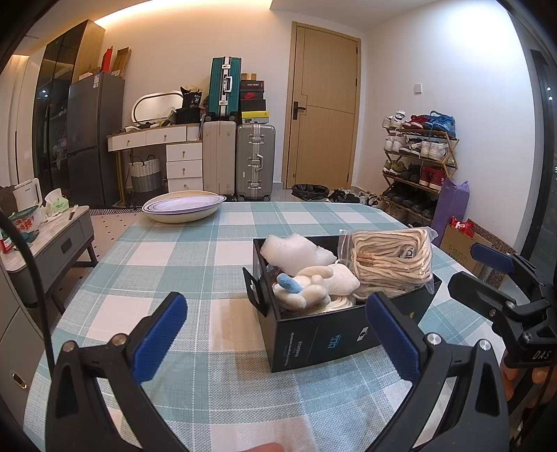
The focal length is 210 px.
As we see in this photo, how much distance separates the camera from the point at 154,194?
5.954 feet

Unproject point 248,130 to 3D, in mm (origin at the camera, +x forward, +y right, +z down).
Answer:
(1725, -249, -885)

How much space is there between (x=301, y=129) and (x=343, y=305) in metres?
2.443

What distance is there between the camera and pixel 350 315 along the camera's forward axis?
143 mm

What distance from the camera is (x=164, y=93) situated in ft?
5.541

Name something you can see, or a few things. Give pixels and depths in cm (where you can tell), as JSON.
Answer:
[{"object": "shoe rack", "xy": [418, 160]}, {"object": "checked table", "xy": [195, 264], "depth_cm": 30.1}, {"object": "black box", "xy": [324, 339], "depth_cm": 14.9}]

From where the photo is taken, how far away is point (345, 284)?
18.9cm

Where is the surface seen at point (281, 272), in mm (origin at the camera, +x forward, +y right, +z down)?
(197, 4, 38)

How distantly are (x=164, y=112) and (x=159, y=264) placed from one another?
7.281ft

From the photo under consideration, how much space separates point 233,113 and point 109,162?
4.432 feet

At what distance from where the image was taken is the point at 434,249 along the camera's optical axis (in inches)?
15.70

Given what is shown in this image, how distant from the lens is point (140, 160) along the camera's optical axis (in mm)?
1899

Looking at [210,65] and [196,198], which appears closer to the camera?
[196,198]

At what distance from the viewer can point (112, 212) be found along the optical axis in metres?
1.619

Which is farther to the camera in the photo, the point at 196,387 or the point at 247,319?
the point at 247,319

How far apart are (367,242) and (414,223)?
1668 millimetres

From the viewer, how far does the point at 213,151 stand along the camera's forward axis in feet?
5.755

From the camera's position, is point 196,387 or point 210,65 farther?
point 210,65
